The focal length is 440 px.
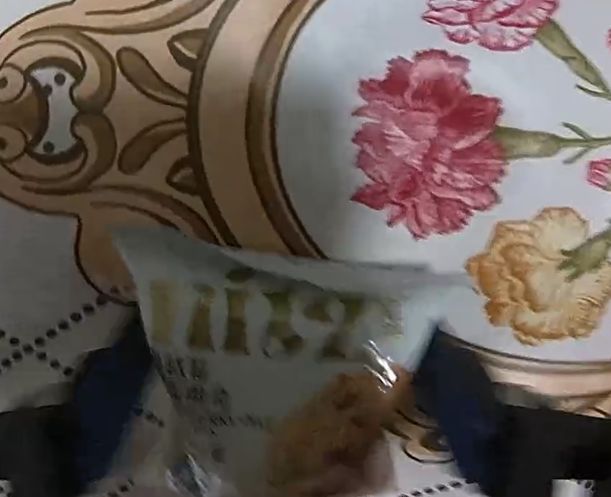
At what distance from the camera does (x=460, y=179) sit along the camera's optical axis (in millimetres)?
102

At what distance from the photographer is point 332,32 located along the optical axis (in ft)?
0.308

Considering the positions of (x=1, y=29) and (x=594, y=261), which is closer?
(x=1, y=29)

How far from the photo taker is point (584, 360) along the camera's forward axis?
116mm

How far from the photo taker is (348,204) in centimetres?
10.1

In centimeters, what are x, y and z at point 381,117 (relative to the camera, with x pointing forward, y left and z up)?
(9.8, -1.8, 3.0)

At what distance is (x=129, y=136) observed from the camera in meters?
0.091

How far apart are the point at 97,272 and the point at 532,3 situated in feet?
0.441

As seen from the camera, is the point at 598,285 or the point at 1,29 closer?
the point at 1,29

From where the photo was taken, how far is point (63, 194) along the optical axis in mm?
90

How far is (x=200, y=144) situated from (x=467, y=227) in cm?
6.7

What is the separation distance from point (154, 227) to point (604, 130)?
12.4cm

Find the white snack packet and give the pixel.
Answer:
(276,372)

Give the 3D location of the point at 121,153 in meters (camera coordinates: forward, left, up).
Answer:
(0.092, 0.041, 0.021)

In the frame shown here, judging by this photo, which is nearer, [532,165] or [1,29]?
[1,29]

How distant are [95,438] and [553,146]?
12.5 centimetres

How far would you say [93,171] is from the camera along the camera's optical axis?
91 millimetres

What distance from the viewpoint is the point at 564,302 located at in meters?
0.111
